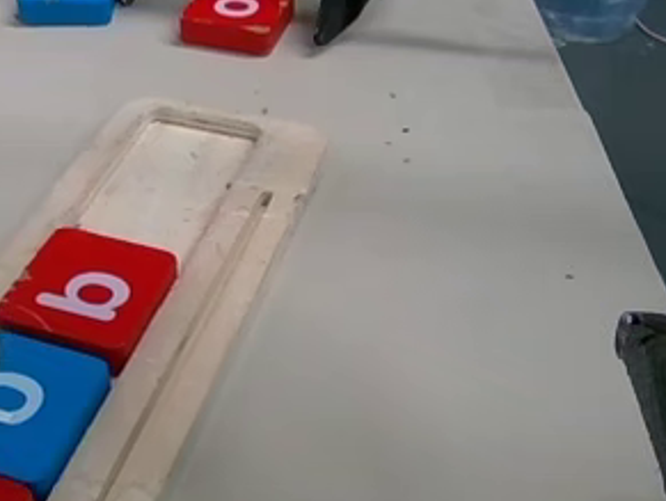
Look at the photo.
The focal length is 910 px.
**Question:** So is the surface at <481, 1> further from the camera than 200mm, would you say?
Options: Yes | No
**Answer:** Yes

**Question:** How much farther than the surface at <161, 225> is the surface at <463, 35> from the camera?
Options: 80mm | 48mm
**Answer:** 80mm

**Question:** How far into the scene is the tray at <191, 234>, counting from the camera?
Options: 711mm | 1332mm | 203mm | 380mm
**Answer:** 203mm

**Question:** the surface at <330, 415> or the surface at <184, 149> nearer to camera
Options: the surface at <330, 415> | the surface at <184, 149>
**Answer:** the surface at <330, 415>

